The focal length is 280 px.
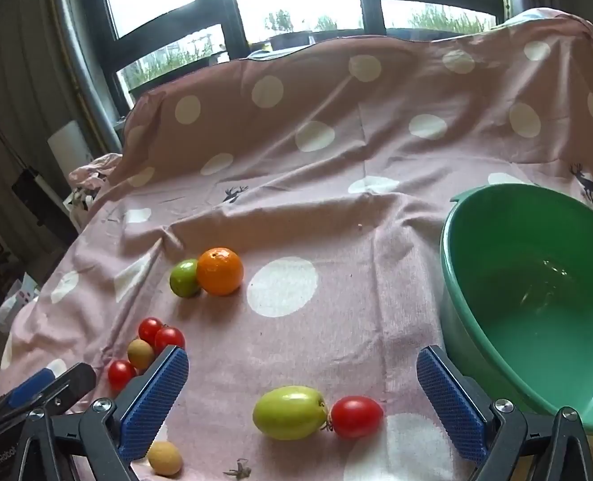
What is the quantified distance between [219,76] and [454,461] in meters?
0.679

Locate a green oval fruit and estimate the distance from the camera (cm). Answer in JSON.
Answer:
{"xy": [290, 412], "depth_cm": 13.3}

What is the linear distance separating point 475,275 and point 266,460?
0.211 meters

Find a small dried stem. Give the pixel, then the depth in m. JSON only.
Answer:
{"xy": [238, 470], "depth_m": 0.130}

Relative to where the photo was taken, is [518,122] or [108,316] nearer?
[108,316]

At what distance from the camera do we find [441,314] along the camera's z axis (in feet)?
0.525

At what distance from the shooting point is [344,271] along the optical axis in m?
0.247

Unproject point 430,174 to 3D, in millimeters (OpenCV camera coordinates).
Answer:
(181, -95, 340)

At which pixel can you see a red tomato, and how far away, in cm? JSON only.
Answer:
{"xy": [356, 417], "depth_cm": 13.1}

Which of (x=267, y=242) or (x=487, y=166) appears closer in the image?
(x=267, y=242)

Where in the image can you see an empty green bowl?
[483,319]

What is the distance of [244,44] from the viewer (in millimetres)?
941

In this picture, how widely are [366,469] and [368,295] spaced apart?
0.431 feet

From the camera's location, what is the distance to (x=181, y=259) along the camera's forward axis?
1.032ft

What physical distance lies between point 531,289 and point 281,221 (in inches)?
10.30

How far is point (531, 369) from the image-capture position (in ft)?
0.428

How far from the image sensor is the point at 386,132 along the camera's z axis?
421 millimetres

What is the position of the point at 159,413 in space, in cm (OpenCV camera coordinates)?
(-4.7, 5.7, 7.1)

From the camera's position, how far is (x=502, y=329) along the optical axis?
163 mm

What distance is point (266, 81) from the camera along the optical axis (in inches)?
19.64

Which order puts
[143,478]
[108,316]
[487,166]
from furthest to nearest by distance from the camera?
[487,166]
[108,316]
[143,478]
